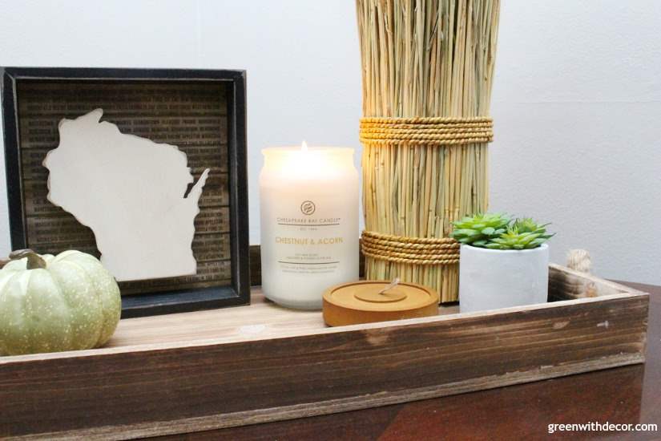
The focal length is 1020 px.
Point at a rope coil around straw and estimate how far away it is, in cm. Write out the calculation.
Position in the image: (426, 131)
Edges: (360, 131), (492, 131)
Span in the image = 492 − 360 = 132 px
True span ≈ 12.3 cm
Depth = focal length × true span / span in the image = 1020 × 12.3 / 132 = 95.0 cm
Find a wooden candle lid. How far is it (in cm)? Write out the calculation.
Position in the image: (376, 302)
Edges: (324, 305), (437, 299)
Span in the image = √((437 − 324)² + (305 − 299)²) = 113 px
True span ≈ 9.9 cm
Depth = focal length × true span / span in the image = 1020 × 9.9 / 113 = 89.4 cm
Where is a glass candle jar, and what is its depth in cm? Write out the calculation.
Position in the image: (308, 224)
Edges: (303, 307), (312, 148)
Span in the image = √((312 − 303)² + (307 − 148)²) = 159 px
True span ≈ 14.8 cm
Depth = focal length × true span / span in the image = 1020 × 14.8 / 159 = 94.9 cm
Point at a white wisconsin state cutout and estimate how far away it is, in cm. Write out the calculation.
Position in the image: (126, 197)
Edges: (61, 122), (192, 273)
Span in the image = √((192 − 61)² + (273 − 122)²) = 200 px
True span ≈ 18.3 cm
Depth = focal length × true span / span in the image = 1020 × 18.3 / 200 = 93.3 cm
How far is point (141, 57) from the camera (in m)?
1.251
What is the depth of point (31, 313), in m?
0.781
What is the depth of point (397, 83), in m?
0.952
